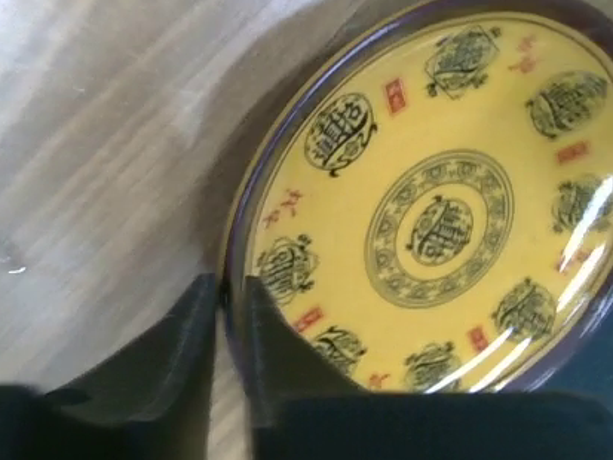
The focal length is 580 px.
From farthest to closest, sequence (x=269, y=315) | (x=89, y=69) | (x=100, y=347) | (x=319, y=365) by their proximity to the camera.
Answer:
(x=100, y=347) > (x=89, y=69) > (x=269, y=315) > (x=319, y=365)

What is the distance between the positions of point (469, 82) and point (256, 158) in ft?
0.223

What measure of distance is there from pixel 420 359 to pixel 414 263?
0.038 m

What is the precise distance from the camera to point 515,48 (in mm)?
170

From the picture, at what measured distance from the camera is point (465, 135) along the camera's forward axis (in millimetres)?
181

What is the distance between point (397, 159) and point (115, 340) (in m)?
0.103

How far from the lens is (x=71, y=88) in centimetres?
14.4

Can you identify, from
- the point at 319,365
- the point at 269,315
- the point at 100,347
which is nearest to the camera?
the point at 319,365

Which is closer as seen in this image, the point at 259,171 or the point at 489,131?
the point at 259,171

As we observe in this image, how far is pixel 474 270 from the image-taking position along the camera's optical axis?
0.205m

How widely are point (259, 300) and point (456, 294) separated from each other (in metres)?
0.105

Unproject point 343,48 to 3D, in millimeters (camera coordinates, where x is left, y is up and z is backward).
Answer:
(-10, 48, -154)

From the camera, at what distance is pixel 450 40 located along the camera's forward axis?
0.534 ft

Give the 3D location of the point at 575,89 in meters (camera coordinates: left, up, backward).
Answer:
(-0.082, 0.043, -0.184)

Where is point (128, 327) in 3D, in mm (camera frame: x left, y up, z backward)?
(56, -30, -178)

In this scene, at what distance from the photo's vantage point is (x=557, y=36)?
17.1cm

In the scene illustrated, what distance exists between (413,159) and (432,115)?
0.014 meters

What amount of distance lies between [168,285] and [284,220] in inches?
1.71

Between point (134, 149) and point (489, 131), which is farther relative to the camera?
point (489, 131)

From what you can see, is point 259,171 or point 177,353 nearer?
point 177,353

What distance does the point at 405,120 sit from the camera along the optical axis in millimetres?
170

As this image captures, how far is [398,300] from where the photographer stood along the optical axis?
19.6cm

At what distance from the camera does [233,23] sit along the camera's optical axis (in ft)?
0.498
